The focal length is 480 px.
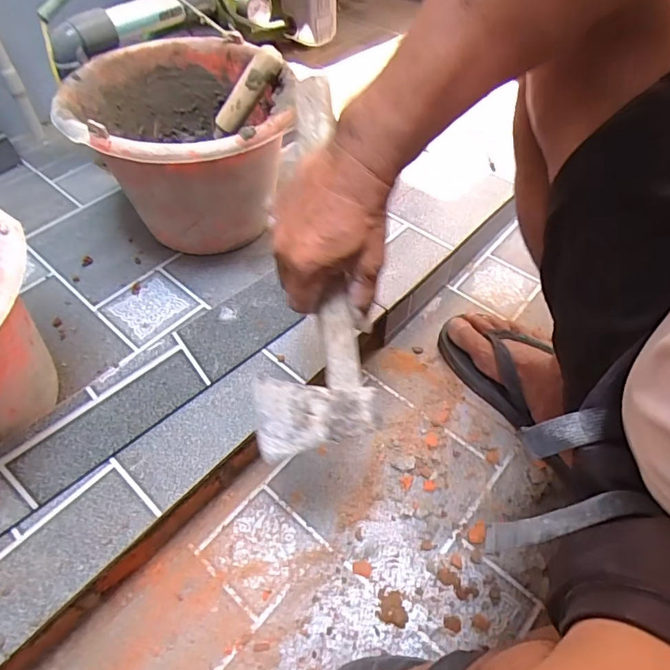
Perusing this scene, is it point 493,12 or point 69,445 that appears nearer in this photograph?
point 493,12

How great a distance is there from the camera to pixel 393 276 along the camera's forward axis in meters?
0.650

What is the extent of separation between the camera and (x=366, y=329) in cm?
42.2

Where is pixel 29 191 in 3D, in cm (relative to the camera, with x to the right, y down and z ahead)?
(-49.7, -23.3, 78.3)

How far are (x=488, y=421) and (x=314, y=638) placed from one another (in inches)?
12.42

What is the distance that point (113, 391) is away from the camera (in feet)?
1.644

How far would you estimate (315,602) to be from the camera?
49.1cm

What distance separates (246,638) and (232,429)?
0.664ft

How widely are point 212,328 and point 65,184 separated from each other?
17.98 inches

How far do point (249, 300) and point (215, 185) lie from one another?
0.143 meters

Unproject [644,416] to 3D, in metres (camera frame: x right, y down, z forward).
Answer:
(0.173, 0.046, 0.270)

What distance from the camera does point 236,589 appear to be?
19.68 inches

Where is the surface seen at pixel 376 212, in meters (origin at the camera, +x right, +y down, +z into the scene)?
(0.031, -0.091, 0.359)

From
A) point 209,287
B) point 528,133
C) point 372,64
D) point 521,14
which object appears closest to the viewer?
point 521,14

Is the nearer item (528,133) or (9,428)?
(528,133)

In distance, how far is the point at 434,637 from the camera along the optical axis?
47.0 cm

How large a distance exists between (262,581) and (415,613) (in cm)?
15.9

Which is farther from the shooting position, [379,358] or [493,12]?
[379,358]

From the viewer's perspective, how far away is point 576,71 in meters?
0.349

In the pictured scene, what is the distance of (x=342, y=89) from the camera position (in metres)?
0.898

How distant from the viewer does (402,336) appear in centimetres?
69.3

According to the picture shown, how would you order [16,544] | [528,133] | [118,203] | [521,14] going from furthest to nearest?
[118,203], [16,544], [528,133], [521,14]

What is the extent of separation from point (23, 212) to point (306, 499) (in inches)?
24.56
